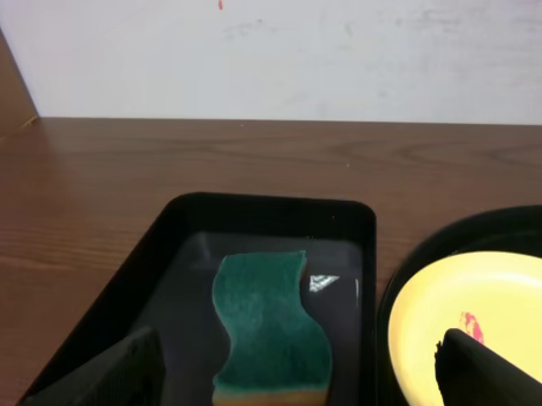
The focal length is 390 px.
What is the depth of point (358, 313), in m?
0.291
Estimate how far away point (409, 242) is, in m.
0.357
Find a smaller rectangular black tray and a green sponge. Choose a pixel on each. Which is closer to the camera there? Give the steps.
Smaller rectangular black tray: at (209, 226), depth: about 37.4 cm
Green sponge: at (272, 378), depth: about 21.9 cm
Depths: 21.9 < 37.4
Closer: green sponge
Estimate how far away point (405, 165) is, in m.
0.470
